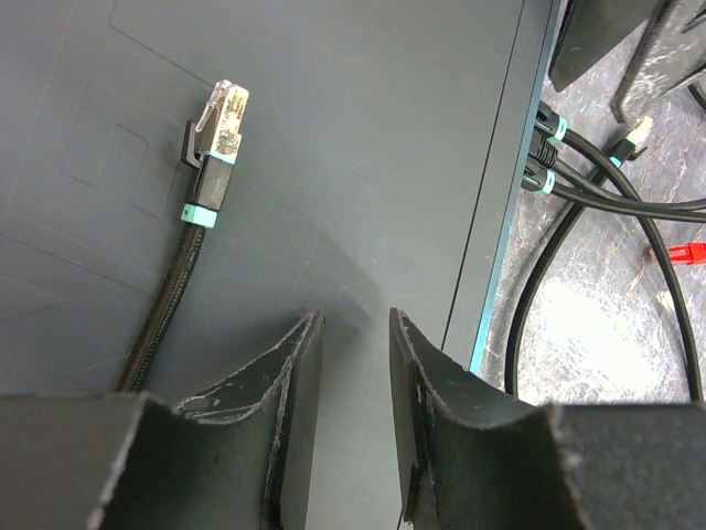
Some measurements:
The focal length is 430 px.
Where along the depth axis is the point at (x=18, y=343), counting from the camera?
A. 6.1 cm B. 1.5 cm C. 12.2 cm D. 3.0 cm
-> C.
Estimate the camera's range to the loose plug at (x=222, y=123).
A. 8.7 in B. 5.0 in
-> B.
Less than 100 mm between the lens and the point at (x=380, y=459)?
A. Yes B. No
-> B.
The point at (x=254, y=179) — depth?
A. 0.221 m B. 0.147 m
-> B.
